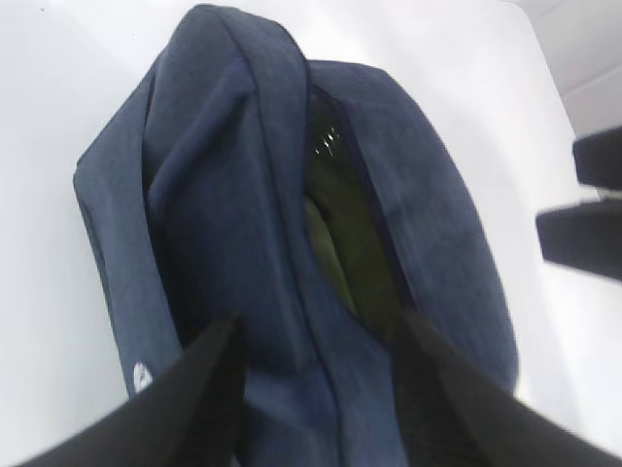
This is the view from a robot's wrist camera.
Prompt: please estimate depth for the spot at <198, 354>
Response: 3.7 inches

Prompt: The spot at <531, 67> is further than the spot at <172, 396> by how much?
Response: 18.4 inches

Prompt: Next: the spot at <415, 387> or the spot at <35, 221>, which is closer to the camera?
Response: The spot at <415, 387>

